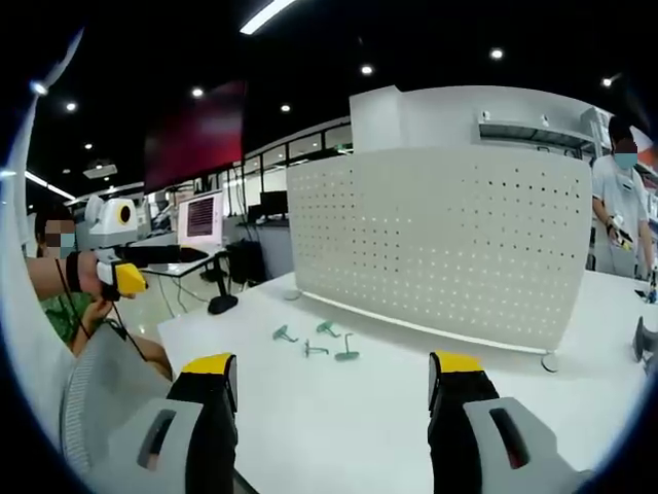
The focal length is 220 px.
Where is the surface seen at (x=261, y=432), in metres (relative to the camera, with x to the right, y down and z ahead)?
(-0.095, 0.239, 0.207)

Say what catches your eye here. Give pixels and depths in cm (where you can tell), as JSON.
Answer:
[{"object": "hooks", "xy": [324, 326], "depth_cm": 45.5}, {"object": "counter", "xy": [339, 432], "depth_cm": 21.3}, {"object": "pegboard plate", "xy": [442, 237], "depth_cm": 35.9}, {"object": "person", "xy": [620, 201]}]

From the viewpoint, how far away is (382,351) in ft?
1.24

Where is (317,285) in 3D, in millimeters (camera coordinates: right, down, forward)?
(-42, 87, 601)

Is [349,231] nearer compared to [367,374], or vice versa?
[367,374]

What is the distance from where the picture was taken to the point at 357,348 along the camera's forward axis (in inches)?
15.50

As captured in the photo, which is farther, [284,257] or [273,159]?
[273,159]

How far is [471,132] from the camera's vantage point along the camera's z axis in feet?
6.33

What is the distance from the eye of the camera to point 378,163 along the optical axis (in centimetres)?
40.1

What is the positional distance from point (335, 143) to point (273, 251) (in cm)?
244.5

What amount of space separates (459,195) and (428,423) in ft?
1.18

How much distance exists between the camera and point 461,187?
1.032 ft

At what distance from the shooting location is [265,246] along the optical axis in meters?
2.62

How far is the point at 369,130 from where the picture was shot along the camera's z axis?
2.51 m

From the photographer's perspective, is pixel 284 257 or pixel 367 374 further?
pixel 284 257

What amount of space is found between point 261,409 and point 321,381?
0.357 feet

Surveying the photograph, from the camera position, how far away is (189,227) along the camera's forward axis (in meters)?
0.83

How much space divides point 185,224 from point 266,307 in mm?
629
